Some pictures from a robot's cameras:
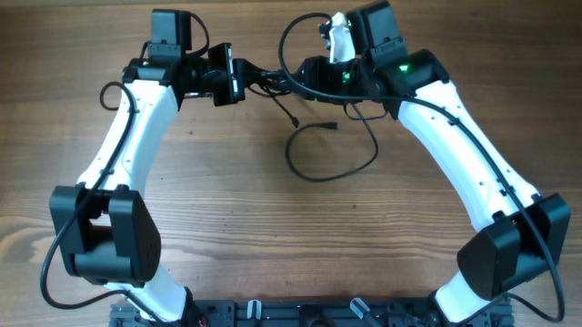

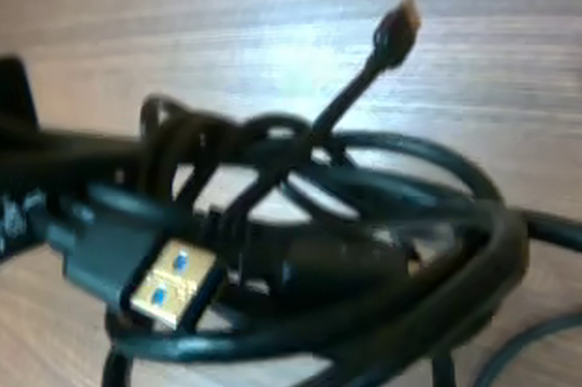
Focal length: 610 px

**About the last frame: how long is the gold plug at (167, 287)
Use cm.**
1.7 centimeters

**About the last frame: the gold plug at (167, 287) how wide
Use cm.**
1.1 centimeters

